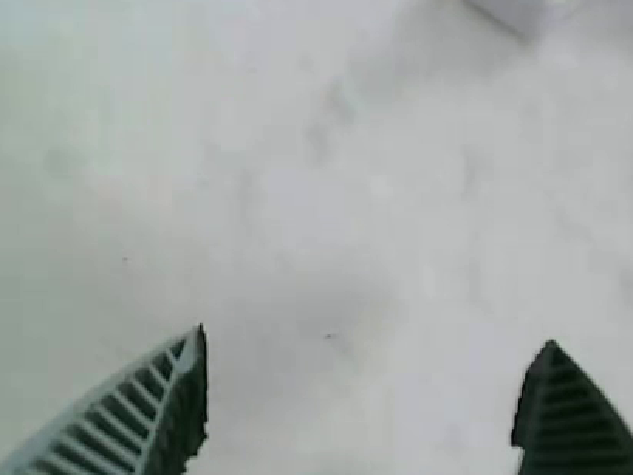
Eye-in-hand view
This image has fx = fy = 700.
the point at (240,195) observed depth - 7 in.
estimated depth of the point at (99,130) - 8 in.
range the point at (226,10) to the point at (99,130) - 2 in.
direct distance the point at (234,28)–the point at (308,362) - 4 in.
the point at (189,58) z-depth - 8 in.
